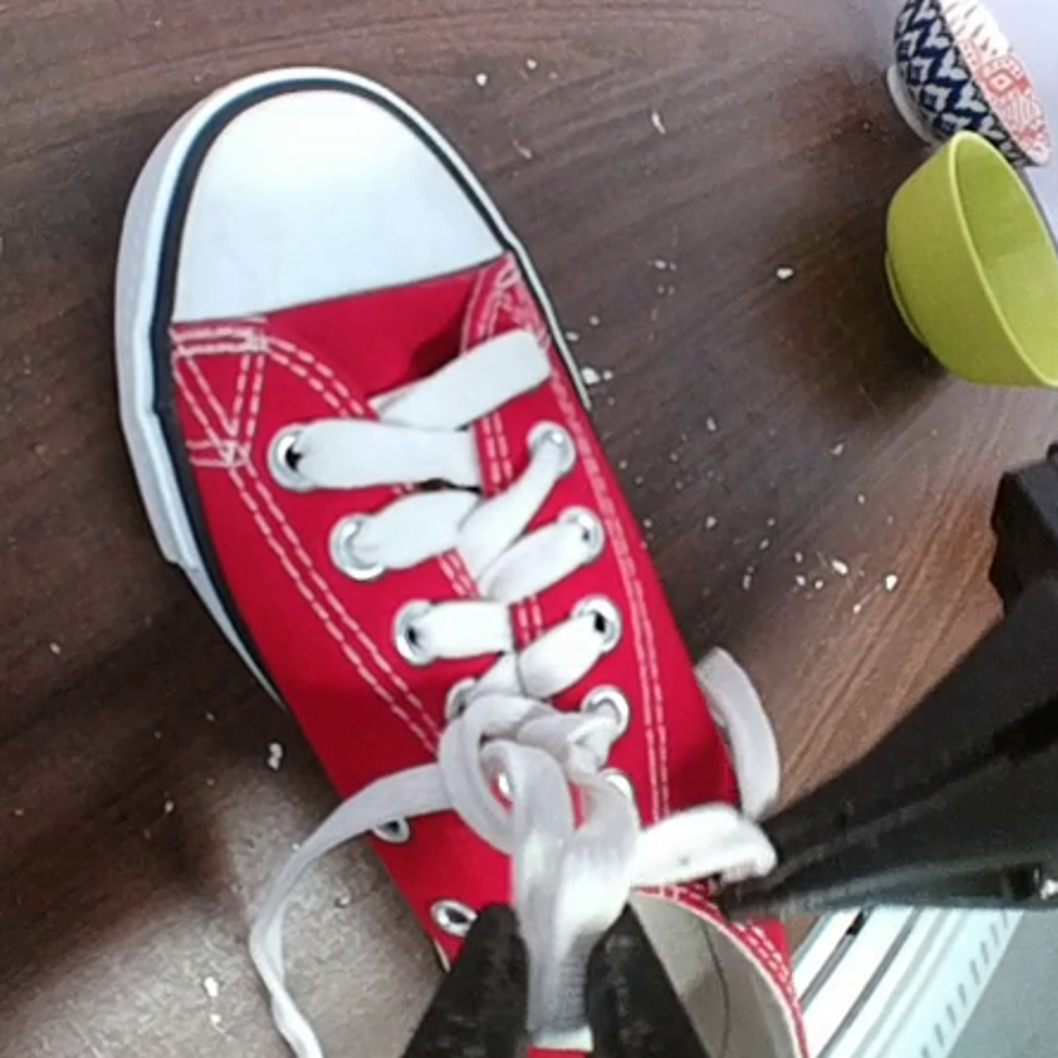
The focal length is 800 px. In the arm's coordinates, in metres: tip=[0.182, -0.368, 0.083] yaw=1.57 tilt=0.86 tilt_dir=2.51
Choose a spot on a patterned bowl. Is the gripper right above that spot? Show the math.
Patterned bowl: at (964, 70)
Where the gripper would land: (426, 880)
Gap right in the picture ≈ 0.228 m
Gap up in the picture ≈ 0.296 m
Picture right, in the arm's axes = (cos(yaw), sin(yaw)) = (cos(1.57), sin(1.57)) = (0.001, 1.000)
Picture up, in the arm's axes = (-sin(yaw), cos(yaw)) = (-1.000, 0.001)
Move = gap right × picture right + gap up × picture up = 0.228 × (0.001, 1.000) + 0.296 × (-1.000, 0.001) = (-0.296, 0.228) m
Target = tip + move = (0.182, -0.368) + (-0.296, 0.228) = (-0.114, -0.140) m
Distance to move = √((-0.296)² + 0.228²) = 0.374 m
Lined up (within 0.02 m)? 0.374 ≥ 0.02, so no
